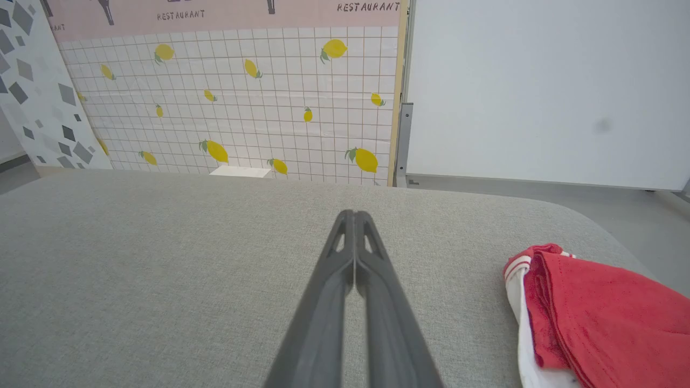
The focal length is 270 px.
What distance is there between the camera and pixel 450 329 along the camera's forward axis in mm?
223

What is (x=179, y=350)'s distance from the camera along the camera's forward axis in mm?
208

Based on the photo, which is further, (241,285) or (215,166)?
(215,166)

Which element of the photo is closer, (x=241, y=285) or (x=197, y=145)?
(x=241, y=285)

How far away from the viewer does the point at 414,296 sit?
0.821ft

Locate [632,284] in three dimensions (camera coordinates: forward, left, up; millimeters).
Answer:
(204, -234, -74)

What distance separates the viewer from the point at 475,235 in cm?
33.2

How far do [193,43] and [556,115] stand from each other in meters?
1.269

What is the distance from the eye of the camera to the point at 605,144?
0.944 meters

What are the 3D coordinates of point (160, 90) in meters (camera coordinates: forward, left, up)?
(0.951, 0.669, 0.375)

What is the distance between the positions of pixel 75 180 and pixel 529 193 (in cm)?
141.4

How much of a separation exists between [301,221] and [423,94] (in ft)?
2.670

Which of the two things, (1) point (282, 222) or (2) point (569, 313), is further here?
(1) point (282, 222)

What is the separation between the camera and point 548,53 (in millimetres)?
842

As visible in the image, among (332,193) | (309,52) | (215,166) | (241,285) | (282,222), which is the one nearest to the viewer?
(241,285)

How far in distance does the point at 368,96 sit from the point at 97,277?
30.52 inches

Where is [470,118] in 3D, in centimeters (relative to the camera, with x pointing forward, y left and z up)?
(98.4, -46.8, 27.8)

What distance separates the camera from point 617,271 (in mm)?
212

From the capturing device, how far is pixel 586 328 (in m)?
0.186

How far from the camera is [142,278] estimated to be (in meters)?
0.268

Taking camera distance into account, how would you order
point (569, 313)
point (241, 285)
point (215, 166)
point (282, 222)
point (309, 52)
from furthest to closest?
point (215, 166) > point (309, 52) > point (282, 222) > point (241, 285) > point (569, 313)

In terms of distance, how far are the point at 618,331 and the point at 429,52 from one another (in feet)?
3.058

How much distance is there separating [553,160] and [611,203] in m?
0.352
